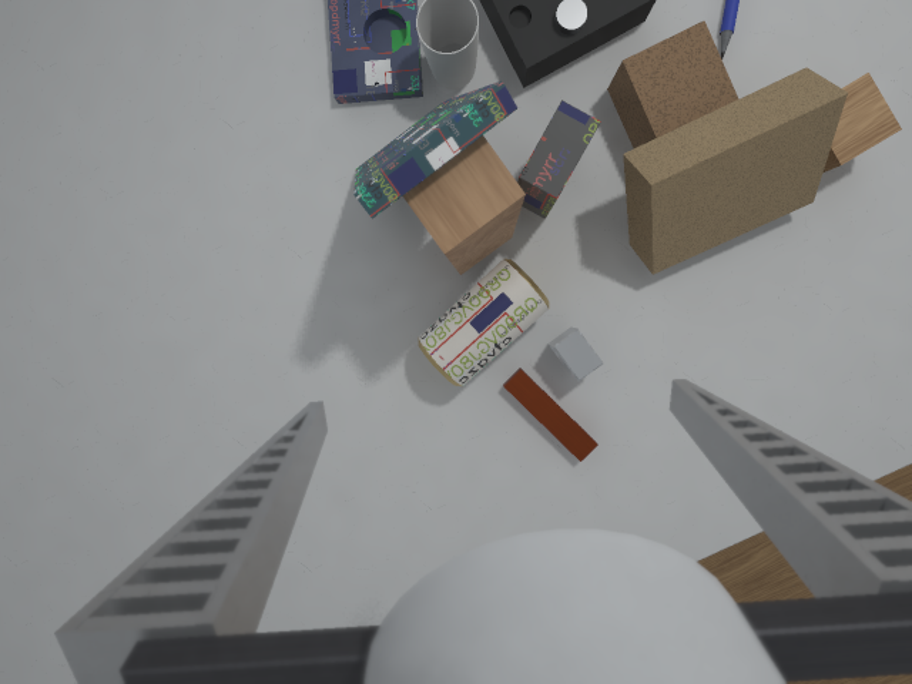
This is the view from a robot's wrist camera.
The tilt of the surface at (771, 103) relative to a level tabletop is 39 deg.
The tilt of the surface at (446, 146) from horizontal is 23 deg.
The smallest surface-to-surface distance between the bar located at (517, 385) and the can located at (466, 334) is 3 centimetres.
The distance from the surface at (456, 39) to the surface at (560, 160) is 19 centimetres.
